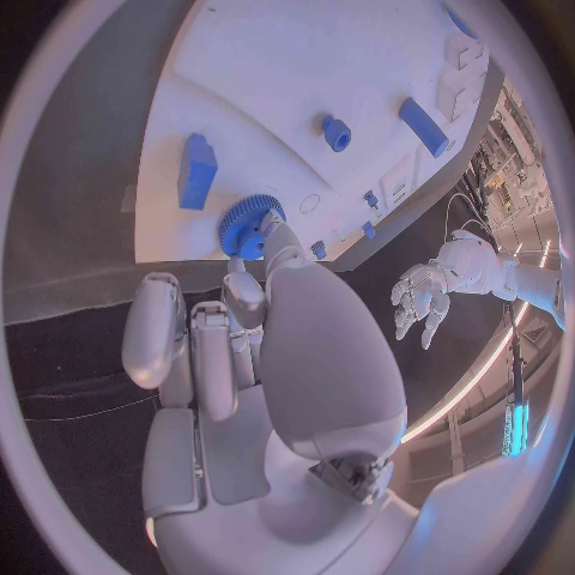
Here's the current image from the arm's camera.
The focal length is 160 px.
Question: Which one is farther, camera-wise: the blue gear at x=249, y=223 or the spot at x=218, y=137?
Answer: The blue gear at x=249, y=223, I'd say.

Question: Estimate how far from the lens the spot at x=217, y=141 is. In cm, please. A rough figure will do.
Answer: The camera is 7cm from the spot at x=217, y=141.

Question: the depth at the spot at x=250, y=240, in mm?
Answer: It's about 123mm away.

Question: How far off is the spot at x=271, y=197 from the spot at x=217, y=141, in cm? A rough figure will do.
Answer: Best guess: 6cm.

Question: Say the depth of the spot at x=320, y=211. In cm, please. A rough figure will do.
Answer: Roughly 18cm from the viewpoint.

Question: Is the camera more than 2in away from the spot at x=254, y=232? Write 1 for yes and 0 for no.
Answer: 1

